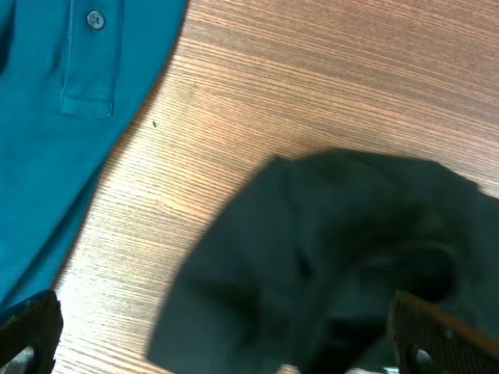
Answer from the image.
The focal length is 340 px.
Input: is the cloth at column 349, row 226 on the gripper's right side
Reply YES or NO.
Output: YES
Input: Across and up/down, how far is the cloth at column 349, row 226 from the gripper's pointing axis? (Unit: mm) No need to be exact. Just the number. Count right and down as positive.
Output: [97, 72]
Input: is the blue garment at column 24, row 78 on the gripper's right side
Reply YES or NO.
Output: NO
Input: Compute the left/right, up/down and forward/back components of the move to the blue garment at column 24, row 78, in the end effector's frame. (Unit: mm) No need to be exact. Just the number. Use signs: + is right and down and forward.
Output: [-140, -38, 171]
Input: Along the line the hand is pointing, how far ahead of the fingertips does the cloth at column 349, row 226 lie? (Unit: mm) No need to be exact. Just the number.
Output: 154
